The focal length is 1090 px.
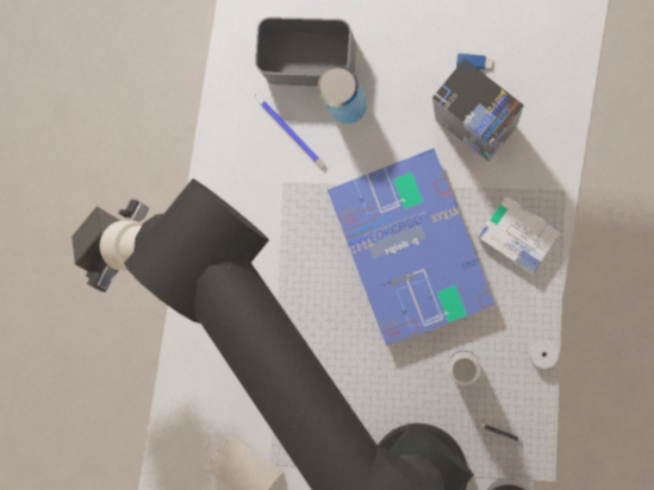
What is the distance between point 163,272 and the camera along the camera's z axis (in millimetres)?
1066

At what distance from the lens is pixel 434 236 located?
1.473 meters

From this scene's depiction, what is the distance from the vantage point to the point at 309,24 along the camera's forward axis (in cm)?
149.8

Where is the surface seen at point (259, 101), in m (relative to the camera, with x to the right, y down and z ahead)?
(-0.096, -0.202, 1.541)

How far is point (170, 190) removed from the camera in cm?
247.3

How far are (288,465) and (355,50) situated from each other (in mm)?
588

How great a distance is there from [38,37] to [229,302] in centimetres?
167.0

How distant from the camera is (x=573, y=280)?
2.351m

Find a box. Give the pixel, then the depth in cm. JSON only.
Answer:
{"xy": [519, 234], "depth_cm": 146.3}

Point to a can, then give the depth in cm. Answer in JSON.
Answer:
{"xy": [342, 94], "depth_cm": 139.6}

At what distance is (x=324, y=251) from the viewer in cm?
152.1

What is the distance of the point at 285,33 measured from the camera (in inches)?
60.83

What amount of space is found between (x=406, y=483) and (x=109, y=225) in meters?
0.517

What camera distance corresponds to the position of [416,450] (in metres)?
1.356

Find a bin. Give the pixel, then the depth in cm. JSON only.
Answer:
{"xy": [303, 49], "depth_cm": 154.1}

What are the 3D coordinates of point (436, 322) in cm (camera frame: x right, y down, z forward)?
(14.8, 10.5, 146.5)

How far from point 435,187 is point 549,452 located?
0.391 m
